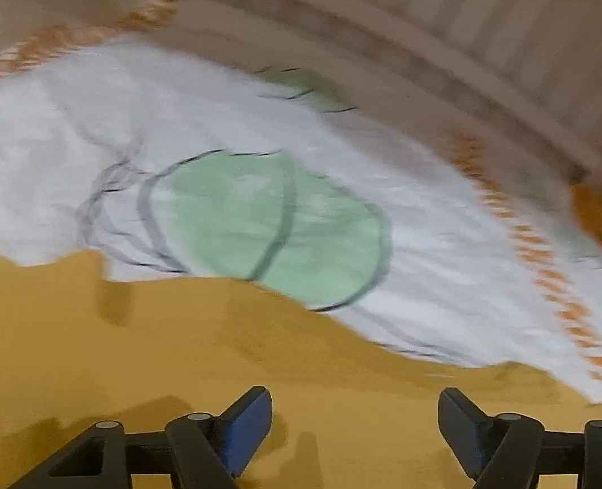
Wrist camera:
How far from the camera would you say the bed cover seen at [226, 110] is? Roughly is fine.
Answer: It's 21 inches away.
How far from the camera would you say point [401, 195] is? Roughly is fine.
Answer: It's 20 inches away.
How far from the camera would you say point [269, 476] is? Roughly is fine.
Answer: It's 6 inches away.
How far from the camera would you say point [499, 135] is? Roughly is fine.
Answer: It's 40 inches away.
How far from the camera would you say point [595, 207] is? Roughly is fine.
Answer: It's 37 inches away.
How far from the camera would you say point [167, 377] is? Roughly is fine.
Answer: It's 7 inches away.
